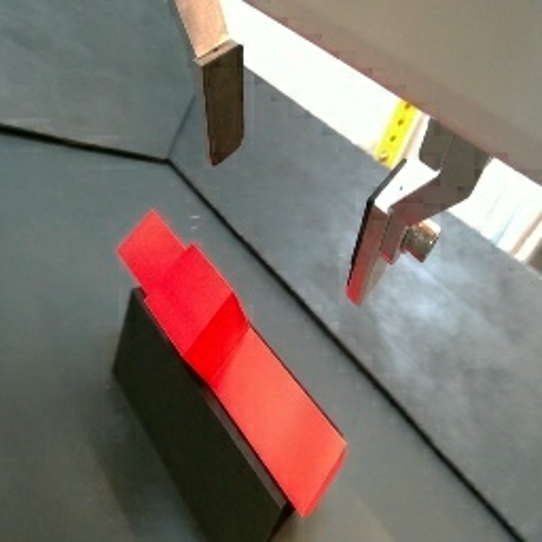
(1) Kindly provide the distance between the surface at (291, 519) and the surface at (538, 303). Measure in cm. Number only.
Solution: 33.3
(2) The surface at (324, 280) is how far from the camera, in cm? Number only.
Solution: 39.9
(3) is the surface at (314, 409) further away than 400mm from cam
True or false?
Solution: False.
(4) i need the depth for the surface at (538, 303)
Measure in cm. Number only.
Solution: 35.4
